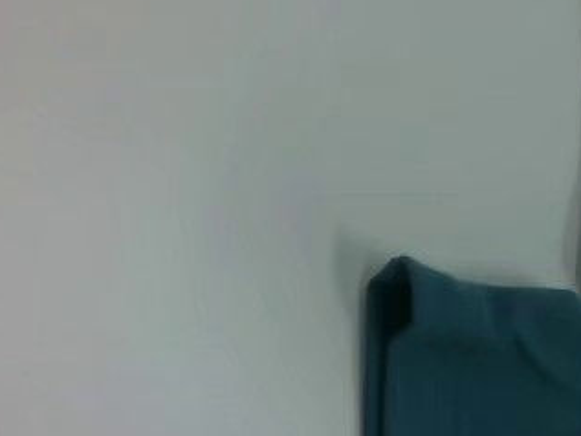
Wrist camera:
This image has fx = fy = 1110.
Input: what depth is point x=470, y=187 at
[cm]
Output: 29.5 centimeters
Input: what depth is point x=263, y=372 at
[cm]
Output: 23.0 centimeters
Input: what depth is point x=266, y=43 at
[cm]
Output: 27.6 centimeters
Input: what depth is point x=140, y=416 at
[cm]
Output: 20.9 centimeters
